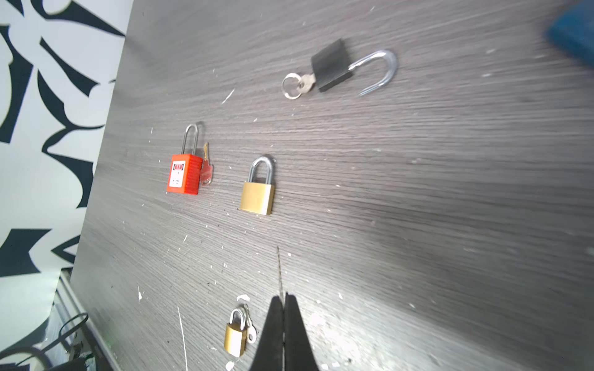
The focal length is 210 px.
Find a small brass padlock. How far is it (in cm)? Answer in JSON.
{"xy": [258, 192], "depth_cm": 19.7}
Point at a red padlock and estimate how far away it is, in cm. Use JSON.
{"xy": [186, 164], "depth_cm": 25.3}
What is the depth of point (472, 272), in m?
0.116
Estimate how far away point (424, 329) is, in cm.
12.4
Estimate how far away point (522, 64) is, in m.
0.118
